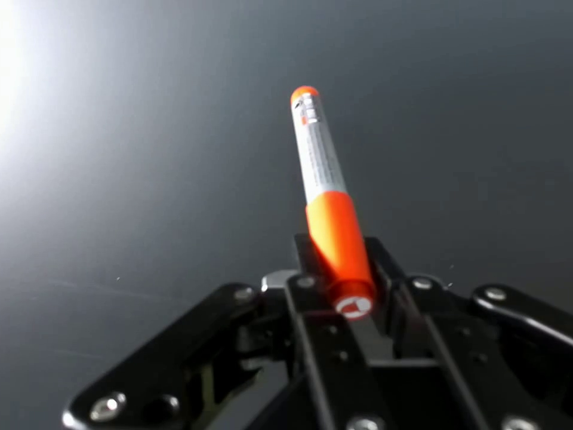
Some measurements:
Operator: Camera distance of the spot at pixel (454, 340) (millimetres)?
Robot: Roughly 97mm.
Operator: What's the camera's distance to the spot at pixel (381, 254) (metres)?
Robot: About 0.153m from the camera.
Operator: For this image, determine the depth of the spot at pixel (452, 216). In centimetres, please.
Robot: I'd say 30.0cm.
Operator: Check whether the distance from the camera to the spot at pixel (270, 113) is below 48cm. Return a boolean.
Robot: true
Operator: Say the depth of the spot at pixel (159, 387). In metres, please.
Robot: Approximately 0.085m.
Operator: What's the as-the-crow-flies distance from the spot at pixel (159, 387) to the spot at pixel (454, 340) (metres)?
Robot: My estimate is 0.063m.
